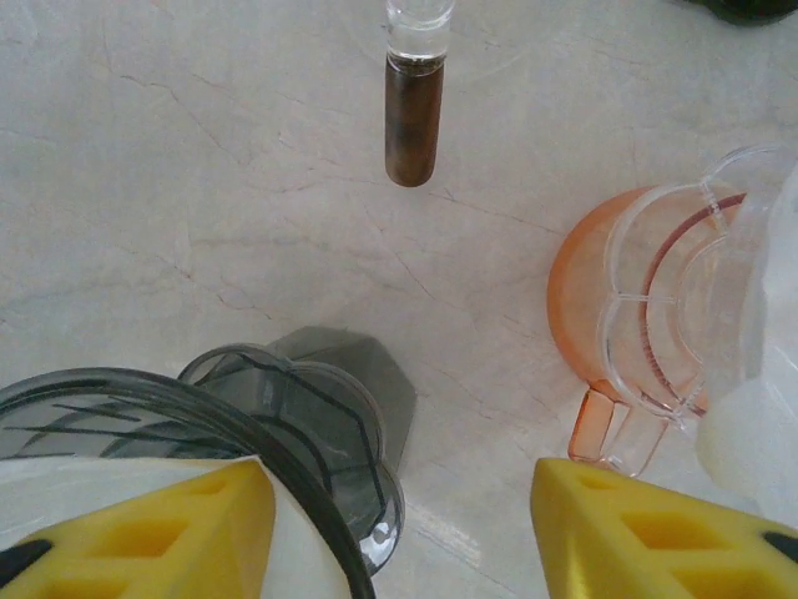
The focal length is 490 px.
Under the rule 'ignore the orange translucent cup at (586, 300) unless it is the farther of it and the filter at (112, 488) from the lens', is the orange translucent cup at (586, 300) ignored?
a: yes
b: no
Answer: b
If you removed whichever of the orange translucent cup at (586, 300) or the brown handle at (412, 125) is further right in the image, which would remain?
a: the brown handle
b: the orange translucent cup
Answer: a
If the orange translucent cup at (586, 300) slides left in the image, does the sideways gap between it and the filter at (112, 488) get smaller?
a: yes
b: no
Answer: a
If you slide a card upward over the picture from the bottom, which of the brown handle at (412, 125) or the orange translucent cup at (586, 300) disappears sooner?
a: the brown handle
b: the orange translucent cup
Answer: b
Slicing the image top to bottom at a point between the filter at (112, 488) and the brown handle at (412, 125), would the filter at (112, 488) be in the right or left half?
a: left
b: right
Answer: a
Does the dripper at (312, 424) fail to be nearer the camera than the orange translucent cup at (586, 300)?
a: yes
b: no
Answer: b
